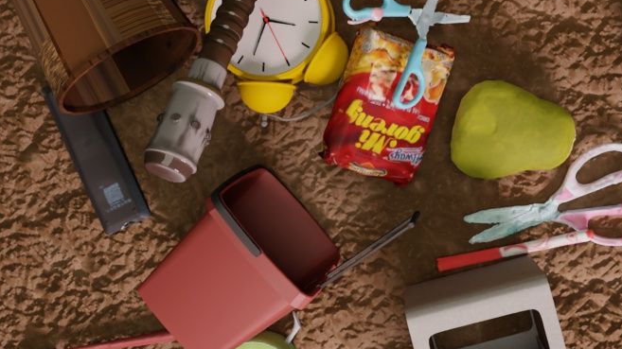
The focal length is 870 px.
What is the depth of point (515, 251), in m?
0.773
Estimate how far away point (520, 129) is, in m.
0.743
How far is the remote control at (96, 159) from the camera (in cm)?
79.5
